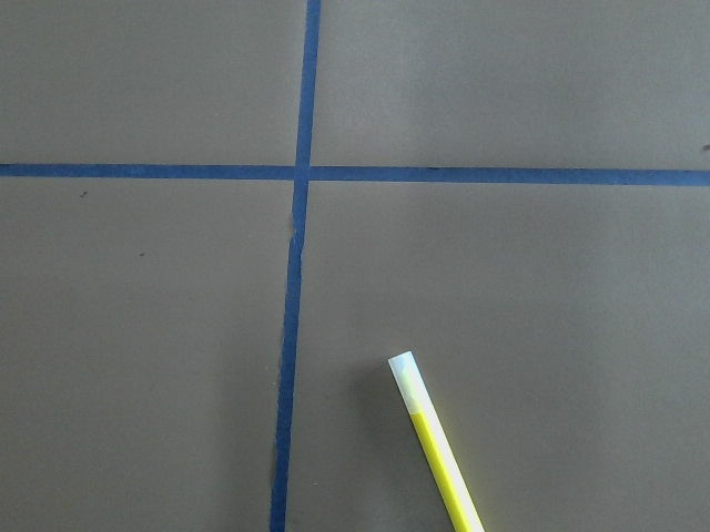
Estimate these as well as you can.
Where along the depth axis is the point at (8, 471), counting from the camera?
About 34.9 cm.

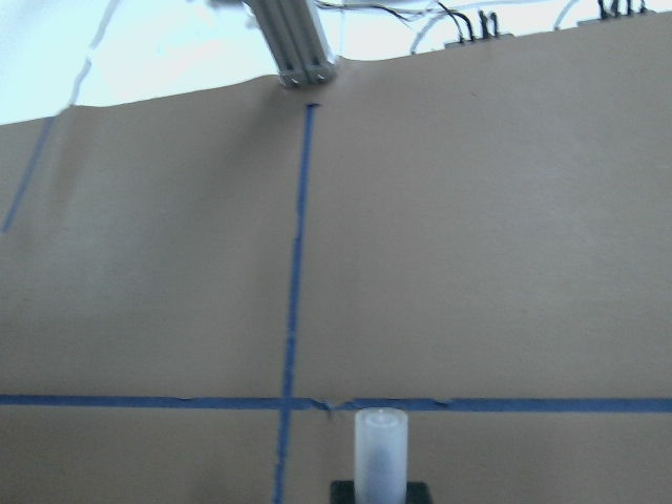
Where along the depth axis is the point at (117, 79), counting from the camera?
About 88.6 cm.

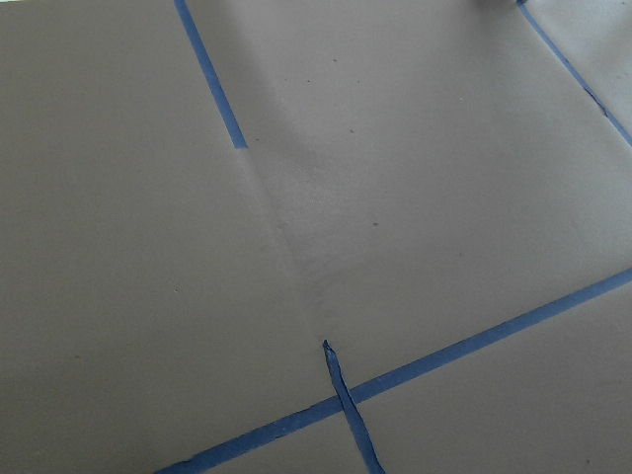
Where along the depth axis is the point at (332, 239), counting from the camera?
About 34.9 cm.

